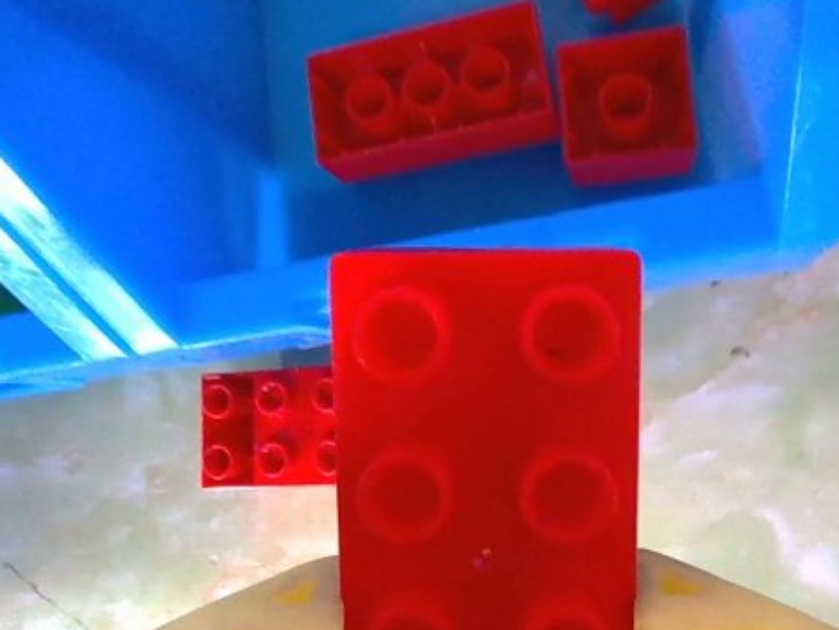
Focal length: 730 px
Q1. For a person standing where the camera is and facing the same way, which hand, left or right, is farther from the long red lego seen at <266, 419>? Return JSON.
A1. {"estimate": "right"}

Q2. To get rid of the long red lego seen at <266, 419> with a single half-width crop, which side should I cut away, left or right? Return JSON.
A2. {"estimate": "left"}

Q3. If the goal is to get the shallow blue plastic tray seen at <96, 28> farther from the photo's vertical midline, should I tap its right or left side? Return JSON.
A3. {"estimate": "right"}

